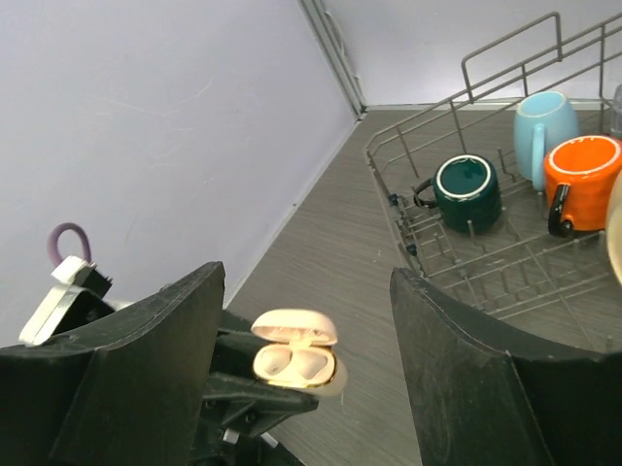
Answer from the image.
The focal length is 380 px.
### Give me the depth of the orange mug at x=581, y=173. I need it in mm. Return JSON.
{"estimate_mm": 422}

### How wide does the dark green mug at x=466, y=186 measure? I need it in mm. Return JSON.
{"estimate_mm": 115}

